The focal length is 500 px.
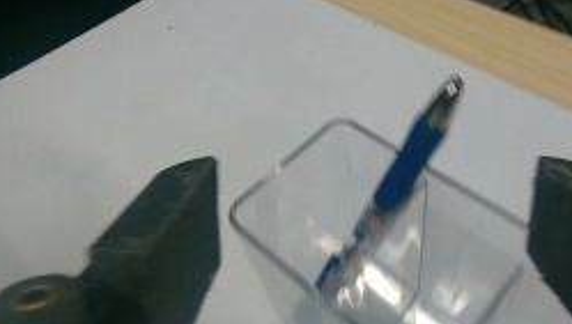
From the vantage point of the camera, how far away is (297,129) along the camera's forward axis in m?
0.338

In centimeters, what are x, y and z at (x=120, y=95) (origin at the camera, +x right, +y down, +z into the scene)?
(-12.4, -5.1, 39.1)

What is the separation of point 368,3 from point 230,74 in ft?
0.516

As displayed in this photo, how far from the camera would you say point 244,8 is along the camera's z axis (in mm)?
442

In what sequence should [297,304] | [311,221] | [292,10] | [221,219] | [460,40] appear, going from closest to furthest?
[297,304] < [311,221] < [221,219] < [460,40] < [292,10]

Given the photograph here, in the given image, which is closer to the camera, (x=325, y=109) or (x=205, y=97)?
(x=325, y=109)

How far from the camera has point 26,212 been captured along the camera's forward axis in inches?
12.95

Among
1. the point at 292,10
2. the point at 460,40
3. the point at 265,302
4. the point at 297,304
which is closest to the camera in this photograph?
the point at 297,304

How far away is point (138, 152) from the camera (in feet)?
1.142

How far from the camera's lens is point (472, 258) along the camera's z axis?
18.2 centimetres

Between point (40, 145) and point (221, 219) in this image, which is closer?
point (221, 219)

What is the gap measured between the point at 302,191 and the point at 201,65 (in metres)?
0.233

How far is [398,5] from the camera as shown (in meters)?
0.445

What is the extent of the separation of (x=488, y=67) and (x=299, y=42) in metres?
0.149

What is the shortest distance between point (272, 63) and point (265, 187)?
223 mm

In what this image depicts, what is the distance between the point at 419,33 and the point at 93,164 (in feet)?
0.900

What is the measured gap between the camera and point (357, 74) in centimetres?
36.3

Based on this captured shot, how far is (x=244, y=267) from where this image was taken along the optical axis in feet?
0.906

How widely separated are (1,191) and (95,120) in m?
0.076

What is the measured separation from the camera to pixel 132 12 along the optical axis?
464mm

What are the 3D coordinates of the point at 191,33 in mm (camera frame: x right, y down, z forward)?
(-79, -109, 430)

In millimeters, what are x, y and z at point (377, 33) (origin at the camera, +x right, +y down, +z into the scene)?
(73, -102, 391)

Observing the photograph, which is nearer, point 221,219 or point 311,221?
point 311,221
